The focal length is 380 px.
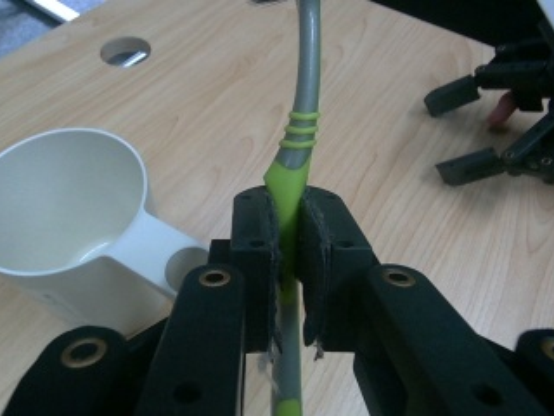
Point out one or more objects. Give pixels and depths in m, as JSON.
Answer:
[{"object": "white cup", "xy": [56, 217], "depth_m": 0.196}]

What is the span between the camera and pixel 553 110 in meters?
0.263

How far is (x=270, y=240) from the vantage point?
0.084 metres

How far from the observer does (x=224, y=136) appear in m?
0.305

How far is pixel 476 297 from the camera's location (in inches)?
9.89

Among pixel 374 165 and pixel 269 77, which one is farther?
pixel 269 77

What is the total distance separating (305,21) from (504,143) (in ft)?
1.004

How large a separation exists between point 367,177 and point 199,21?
25.4cm

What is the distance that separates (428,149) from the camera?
320 mm

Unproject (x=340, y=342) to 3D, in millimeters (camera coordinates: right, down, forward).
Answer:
(14, 30, 85)

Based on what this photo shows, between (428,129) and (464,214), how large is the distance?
0.286 ft

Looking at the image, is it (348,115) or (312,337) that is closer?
(312,337)

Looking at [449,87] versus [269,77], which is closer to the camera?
[449,87]

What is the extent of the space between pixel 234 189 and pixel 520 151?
7.60 inches

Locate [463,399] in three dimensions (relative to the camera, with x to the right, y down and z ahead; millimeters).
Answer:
(23, 24, 49)

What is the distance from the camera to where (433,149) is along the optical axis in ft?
1.052

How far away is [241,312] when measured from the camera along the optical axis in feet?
0.211

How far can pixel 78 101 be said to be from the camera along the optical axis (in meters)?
0.311
